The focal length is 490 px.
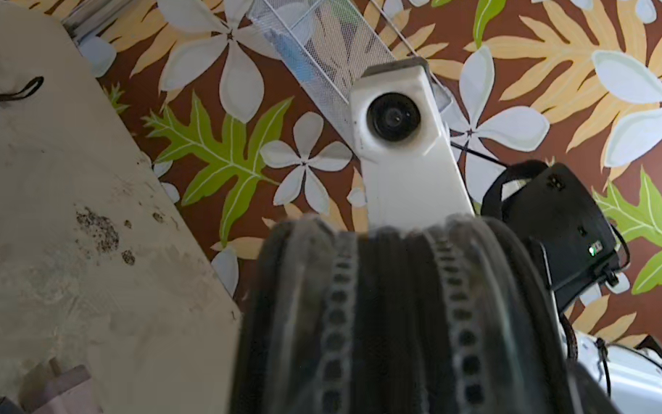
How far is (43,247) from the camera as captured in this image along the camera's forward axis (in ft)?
1.84

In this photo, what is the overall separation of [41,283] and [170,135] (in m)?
0.36

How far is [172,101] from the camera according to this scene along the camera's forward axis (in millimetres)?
854

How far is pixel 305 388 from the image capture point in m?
0.07

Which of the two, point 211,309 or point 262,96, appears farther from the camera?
point 262,96

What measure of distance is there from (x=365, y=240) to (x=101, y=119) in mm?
750

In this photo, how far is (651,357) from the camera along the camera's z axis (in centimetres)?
41.3

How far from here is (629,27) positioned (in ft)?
2.07

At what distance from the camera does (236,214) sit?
2.764 feet

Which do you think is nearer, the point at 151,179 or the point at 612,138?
the point at 612,138

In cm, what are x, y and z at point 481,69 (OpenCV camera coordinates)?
(22.9, -19.6, 69.9)

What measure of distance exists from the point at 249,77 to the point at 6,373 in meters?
0.48

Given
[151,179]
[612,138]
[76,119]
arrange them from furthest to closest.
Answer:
1. [151,179]
2. [76,119]
3. [612,138]

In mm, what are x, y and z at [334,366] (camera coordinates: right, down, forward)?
(1, 19, 69)

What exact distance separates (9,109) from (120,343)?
0.28 meters

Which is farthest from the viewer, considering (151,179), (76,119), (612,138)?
(151,179)

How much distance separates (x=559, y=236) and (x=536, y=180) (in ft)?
0.13

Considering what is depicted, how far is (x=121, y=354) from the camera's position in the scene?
0.57 metres

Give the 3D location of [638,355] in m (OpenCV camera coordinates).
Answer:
(0.261, 0.119, 0.396)

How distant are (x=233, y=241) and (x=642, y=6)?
72.5cm

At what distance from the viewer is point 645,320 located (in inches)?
26.55

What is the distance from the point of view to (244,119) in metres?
0.82

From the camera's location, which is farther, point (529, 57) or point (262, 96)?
point (262, 96)
